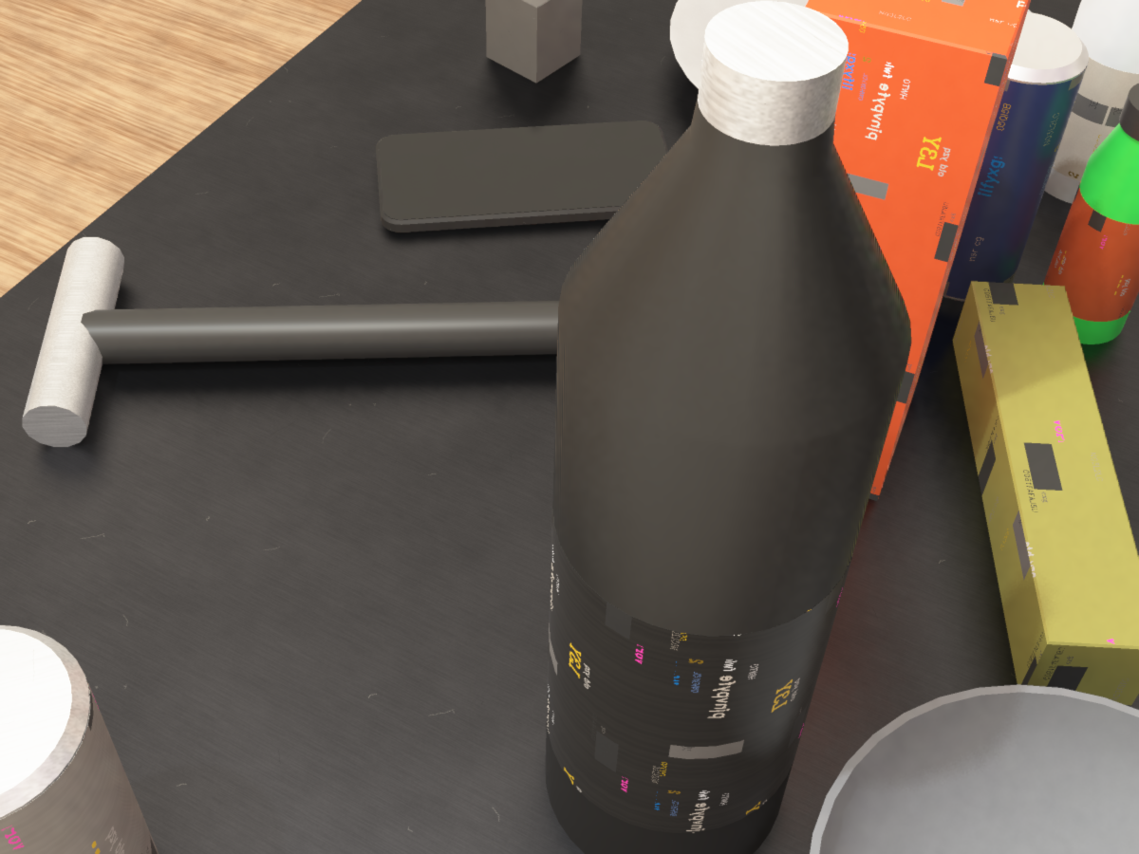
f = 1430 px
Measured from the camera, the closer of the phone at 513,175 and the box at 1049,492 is the box.
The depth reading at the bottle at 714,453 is 33.1 cm.
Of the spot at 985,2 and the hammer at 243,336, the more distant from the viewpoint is the hammer at 243,336.
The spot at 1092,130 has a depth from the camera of 72.8 cm.
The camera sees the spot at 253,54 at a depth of 242.6 cm.
